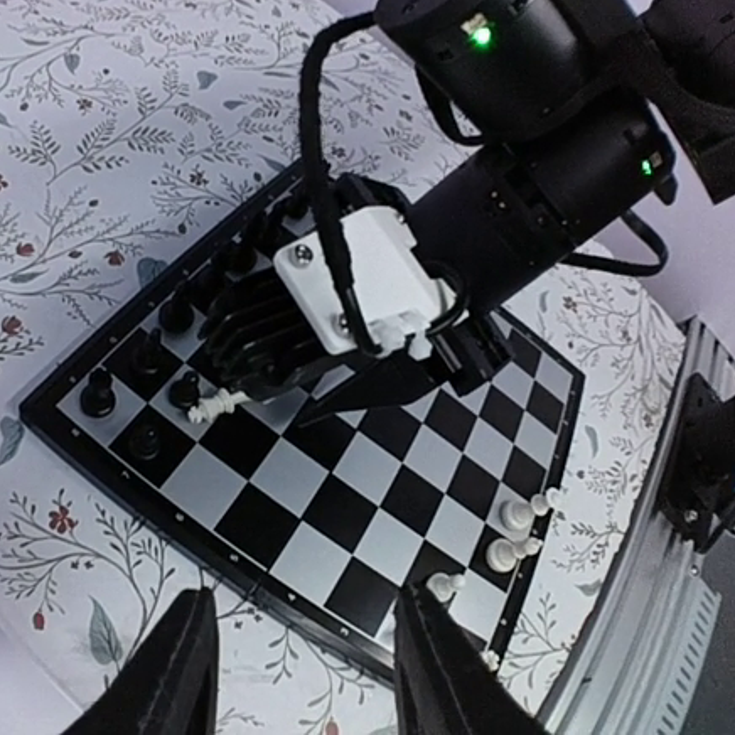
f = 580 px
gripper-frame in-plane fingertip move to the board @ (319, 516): 6 millimeters right / 120 millimeters down
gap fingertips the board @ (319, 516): 189 millimeters
